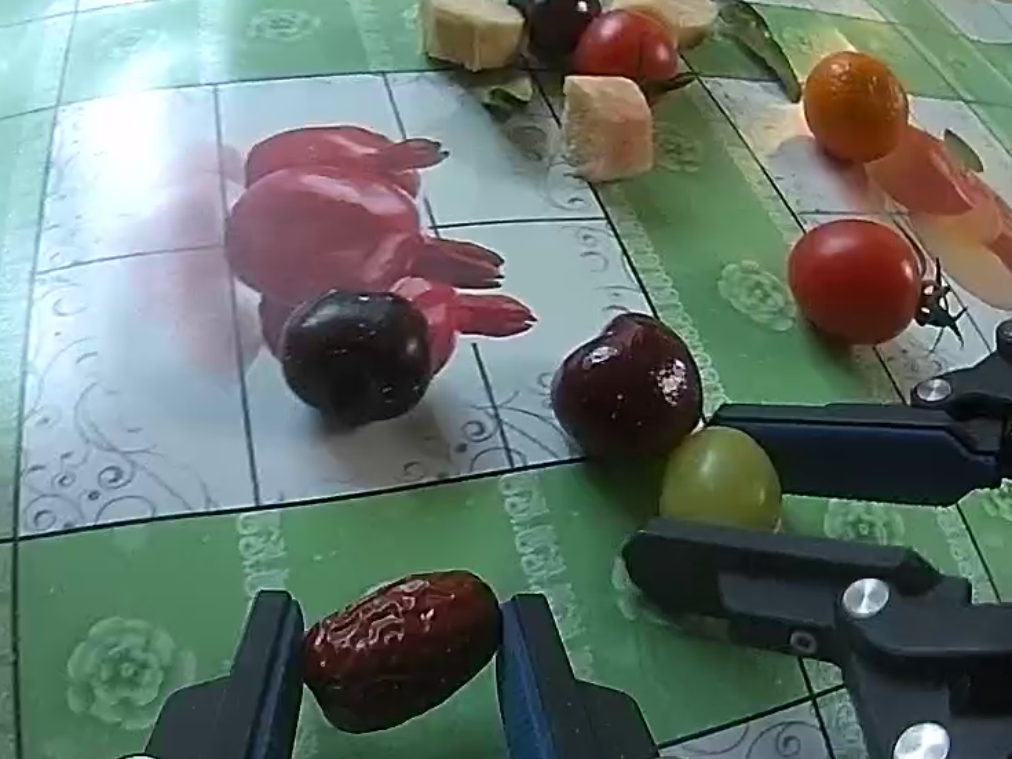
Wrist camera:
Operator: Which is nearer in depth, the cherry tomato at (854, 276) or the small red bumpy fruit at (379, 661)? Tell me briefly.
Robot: The small red bumpy fruit is closer to the camera.
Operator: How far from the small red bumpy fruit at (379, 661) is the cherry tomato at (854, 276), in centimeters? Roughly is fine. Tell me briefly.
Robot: About 15 cm.
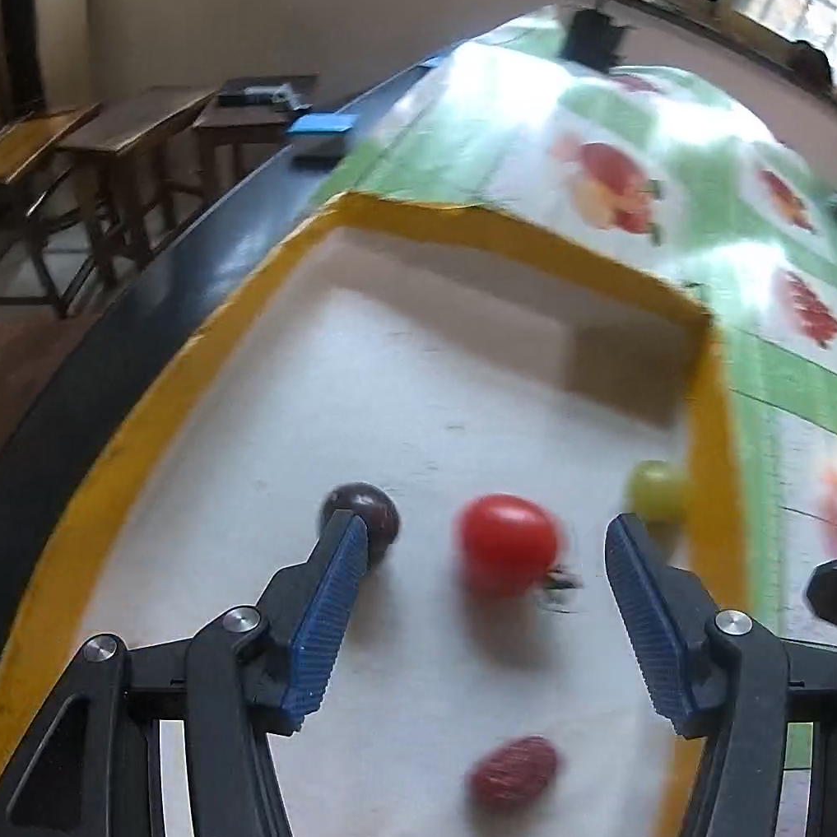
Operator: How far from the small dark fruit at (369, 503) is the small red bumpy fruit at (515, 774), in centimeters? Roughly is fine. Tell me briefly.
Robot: About 9 cm.
